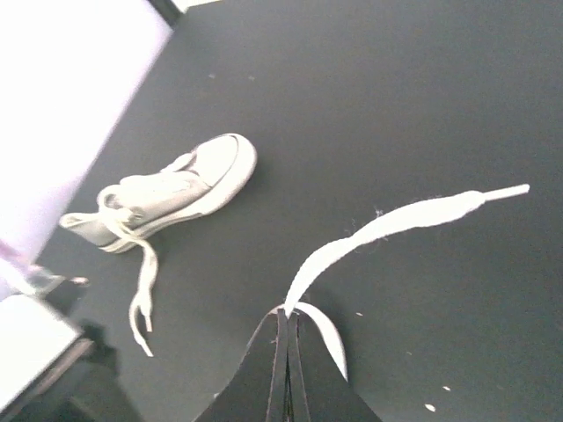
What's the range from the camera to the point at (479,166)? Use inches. It's about 11.3 in away.
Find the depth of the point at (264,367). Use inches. The point at (264,367) sits about 2.7 in away.
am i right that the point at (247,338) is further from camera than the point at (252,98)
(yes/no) no
